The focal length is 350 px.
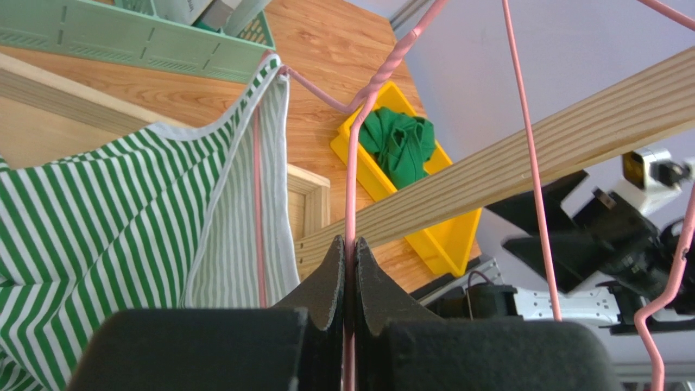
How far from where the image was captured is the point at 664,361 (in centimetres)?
69.4

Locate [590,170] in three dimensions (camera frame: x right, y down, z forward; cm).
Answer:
(51.5, -6.1, 75.4)

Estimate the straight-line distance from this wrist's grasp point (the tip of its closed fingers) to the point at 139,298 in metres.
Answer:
0.23

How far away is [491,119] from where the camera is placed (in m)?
0.88

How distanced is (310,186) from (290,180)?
33 millimetres

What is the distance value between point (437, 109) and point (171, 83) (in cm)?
70.1

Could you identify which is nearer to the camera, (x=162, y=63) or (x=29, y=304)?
(x=29, y=304)

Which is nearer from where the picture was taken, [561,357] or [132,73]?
[561,357]

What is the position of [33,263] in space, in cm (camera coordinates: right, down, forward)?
(-24.6, 5.0, 26.9)

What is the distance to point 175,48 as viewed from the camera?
0.45m

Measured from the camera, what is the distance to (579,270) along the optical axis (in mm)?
355

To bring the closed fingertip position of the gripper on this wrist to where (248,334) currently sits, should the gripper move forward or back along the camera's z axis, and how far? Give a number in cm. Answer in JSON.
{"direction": "back", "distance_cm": 11.7}

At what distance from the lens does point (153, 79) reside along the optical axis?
46.3 cm

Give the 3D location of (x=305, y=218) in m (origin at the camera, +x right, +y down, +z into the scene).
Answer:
(-0.072, 0.030, 0.538)

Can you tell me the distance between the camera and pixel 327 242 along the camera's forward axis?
1.472 feet

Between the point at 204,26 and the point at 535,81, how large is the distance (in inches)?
28.11

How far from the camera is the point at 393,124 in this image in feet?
2.39

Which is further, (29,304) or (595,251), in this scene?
(595,251)

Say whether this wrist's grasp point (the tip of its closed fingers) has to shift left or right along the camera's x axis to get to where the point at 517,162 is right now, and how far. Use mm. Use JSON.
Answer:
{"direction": "right", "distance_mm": 133}

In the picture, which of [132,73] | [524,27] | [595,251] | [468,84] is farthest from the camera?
[468,84]

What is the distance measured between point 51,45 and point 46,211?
22.7cm

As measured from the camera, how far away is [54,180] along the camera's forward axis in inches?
11.04

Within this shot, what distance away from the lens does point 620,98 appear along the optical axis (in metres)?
0.24

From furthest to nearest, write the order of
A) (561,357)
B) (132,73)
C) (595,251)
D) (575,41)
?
(575,41), (132,73), (595,251), (561,357)

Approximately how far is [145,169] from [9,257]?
11.3 centimetres

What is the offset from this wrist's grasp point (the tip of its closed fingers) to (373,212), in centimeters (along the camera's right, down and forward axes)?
(2.5, -0.4, 24.8)

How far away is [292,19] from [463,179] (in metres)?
0.57
